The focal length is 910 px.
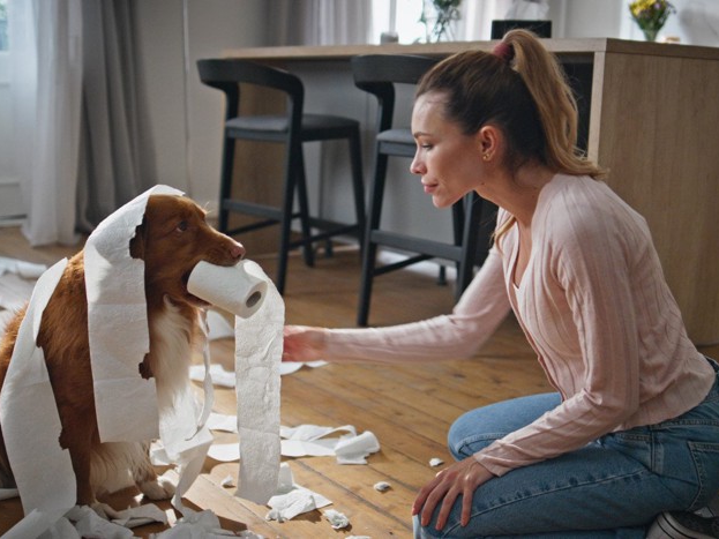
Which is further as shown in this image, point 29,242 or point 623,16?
point 623,16

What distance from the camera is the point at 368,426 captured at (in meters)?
2.12

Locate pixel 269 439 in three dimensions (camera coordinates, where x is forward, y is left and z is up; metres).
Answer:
(1.55, 0.15, -0.29)

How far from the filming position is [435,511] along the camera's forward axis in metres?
1.32

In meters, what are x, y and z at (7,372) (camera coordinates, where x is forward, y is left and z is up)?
(1.52, 0.59, -0.17)

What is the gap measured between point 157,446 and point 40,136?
2877mm

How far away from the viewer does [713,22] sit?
479 cm

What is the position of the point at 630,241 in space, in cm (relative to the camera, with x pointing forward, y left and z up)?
(124, -37, 4)

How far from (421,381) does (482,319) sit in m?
0.91

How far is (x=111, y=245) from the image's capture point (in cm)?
145

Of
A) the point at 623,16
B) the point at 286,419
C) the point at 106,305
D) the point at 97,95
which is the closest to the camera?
the point at 106,305

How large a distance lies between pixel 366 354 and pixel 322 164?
276 centimetres

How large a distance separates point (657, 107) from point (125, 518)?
1.73 metres

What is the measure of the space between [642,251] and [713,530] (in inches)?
15.3

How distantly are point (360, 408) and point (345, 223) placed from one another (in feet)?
6.63

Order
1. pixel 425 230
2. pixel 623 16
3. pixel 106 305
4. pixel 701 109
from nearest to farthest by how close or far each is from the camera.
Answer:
pixel 106 305 < pixel 701 109 < pixel 425 230 < pixel 623 16

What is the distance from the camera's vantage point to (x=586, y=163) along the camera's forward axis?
4.37ft

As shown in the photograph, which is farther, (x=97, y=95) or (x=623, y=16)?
(x=623, y=16)

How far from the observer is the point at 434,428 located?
6.91 feet

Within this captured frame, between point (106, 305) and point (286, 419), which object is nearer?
point (106, 305)

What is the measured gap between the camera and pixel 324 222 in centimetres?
415

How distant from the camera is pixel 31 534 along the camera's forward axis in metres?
1.49

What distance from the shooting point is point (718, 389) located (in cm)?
136
